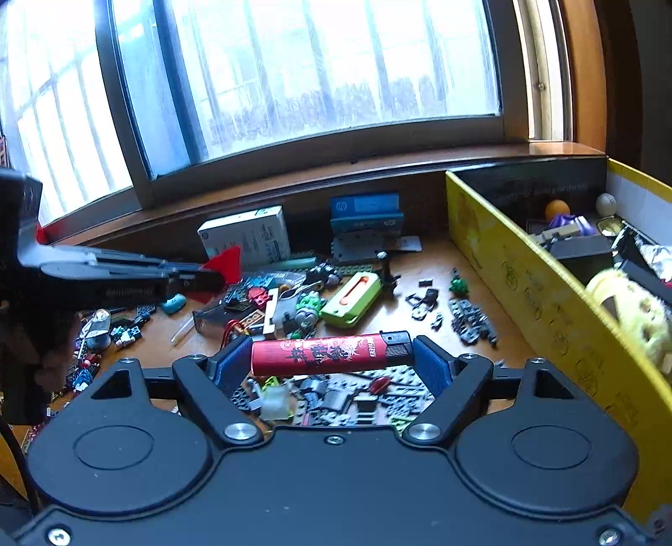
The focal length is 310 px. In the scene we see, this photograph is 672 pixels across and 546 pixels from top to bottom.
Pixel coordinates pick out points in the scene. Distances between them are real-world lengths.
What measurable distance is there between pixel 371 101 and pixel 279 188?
0.22m

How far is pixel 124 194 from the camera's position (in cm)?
55.7

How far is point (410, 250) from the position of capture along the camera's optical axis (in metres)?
0.40

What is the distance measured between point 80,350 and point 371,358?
41.5 cm

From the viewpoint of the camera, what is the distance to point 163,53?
1.341 feet

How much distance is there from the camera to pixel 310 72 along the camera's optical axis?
44.7cm

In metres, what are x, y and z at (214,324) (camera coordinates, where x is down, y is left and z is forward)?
(0.068, 0.132, 0.325)

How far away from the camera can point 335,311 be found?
0.30 m

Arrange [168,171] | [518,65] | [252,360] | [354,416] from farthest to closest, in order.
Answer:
[168,171] > [518,65] > [354,416] > [252,360]

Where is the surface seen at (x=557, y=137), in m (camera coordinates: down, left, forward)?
(-0.257, -0.459, 0.480)

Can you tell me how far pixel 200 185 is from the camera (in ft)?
1.68

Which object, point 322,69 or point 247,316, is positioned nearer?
point 247,316

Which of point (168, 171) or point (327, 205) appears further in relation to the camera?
point (168, 171)

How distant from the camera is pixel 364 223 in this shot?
0.40 meters

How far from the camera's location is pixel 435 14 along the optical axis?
376 mm

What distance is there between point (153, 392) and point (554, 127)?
0.72 m

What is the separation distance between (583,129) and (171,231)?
0.75 metres
